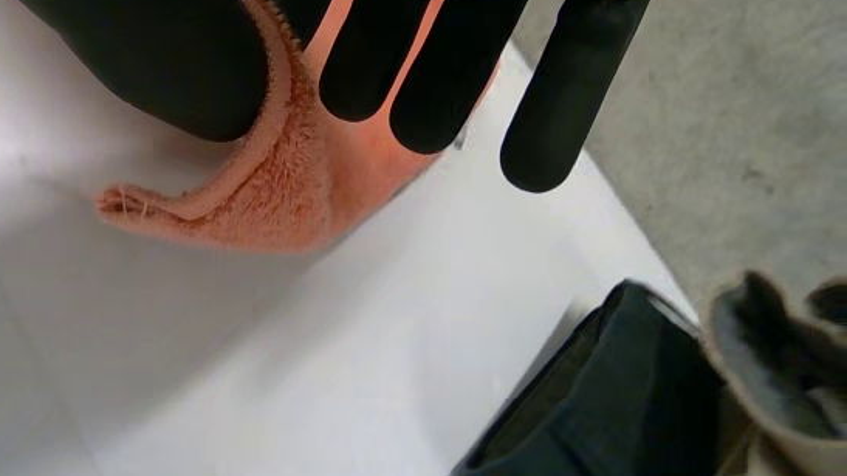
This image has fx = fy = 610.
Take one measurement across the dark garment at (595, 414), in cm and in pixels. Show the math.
True size ≈ 9.7 cm
Edge pixels: (500, 414), (716, 414)
Size in pixels = 716 − 500 = 216 px
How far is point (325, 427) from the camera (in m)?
0.21
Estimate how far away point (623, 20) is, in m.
0.12
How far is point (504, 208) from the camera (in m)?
0.39
